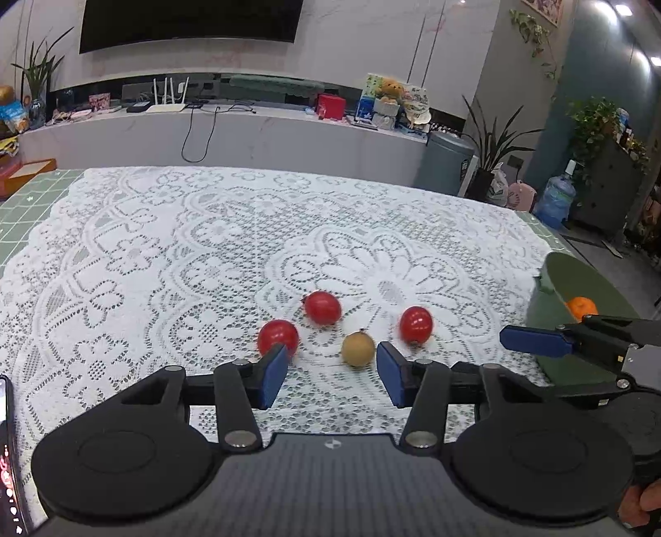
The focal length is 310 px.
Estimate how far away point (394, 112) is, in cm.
155.5
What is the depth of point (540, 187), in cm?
217.2
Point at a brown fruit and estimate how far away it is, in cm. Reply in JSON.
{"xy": [357, 349], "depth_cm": 22.3}
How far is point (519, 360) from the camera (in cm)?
27.0
